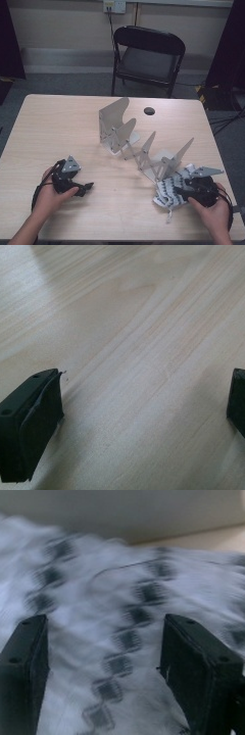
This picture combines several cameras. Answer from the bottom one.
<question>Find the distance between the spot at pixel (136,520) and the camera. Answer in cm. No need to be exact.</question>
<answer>15cm</answer>
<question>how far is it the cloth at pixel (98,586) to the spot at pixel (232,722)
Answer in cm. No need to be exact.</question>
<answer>7cm</answer>
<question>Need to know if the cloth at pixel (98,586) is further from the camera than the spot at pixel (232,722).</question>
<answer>Yes</answer>
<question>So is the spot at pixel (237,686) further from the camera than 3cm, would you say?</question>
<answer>Yes</answer>
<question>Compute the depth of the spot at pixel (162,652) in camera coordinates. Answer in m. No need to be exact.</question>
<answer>0.11m</answer>
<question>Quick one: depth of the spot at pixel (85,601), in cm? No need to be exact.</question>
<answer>12cm</answer>
